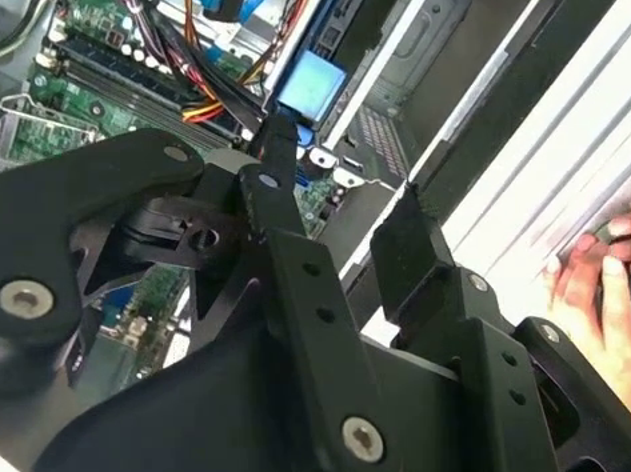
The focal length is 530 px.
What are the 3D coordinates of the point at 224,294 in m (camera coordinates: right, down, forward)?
(-0.017, 0.011, 0.100)

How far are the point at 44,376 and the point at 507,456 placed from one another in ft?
0.197

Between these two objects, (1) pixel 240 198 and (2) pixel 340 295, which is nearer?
(2) pixel 340 295

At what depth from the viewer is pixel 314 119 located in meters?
0.244

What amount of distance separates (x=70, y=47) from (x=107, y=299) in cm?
20.7

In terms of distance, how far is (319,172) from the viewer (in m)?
0.349

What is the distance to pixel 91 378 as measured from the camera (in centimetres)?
40.5

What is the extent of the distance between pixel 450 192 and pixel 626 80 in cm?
24.3

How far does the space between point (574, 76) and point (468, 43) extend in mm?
125

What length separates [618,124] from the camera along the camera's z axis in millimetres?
406

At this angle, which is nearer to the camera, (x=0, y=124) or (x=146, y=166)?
(x=146, y=166)

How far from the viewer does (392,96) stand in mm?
390

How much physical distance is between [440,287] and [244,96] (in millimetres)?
226

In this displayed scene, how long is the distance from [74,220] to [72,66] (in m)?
0.337

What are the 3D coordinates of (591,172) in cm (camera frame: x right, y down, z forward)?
(22.4, -5.2, 42.7)

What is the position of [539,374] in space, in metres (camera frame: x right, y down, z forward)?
(0.046, 0.028, 0.109)

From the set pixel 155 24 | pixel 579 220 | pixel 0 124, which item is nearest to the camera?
pixel 155 24

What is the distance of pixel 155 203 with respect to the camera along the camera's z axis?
0.097 metres

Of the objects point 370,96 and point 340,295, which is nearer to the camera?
point 340,295

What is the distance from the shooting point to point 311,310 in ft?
0.258

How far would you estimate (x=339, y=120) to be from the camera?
0.247 meters

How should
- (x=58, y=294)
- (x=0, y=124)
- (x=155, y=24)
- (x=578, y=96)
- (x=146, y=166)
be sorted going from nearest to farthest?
(x=58, y=294)
(x=146, y=166)
(x=155, y=24)
(x=0, y=124)
(x=578, y=96)

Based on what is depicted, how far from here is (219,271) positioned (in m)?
0.110
